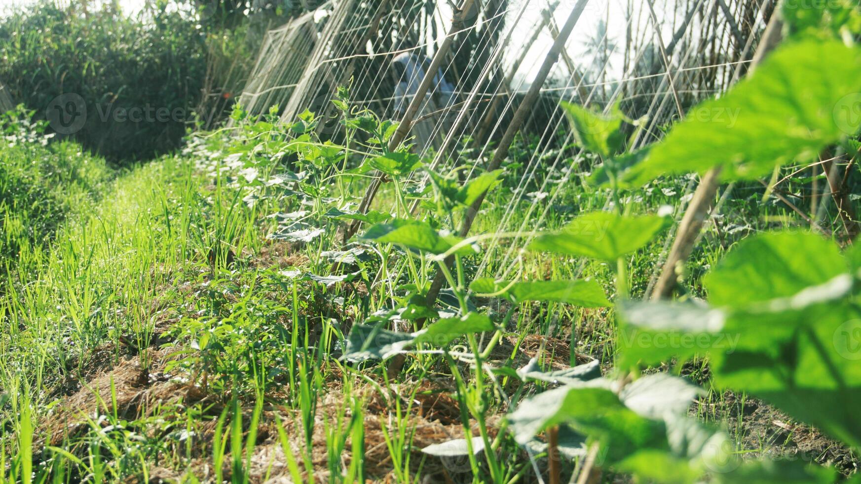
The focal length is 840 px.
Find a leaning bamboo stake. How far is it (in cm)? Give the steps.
Location: (703, 192)
Endpoints: (659, 298), (776, 14)
Size in the image = sqrt((776 - 659)**2 + (298 - 14)**2) = 307 px
True size ~ 75.0 cm
Distance = focal length * true size / size in the image = 840 * 75.0 / 307 = 205.2 cm
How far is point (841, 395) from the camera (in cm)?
173.2
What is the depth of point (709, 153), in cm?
170.7
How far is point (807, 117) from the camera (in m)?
1.621
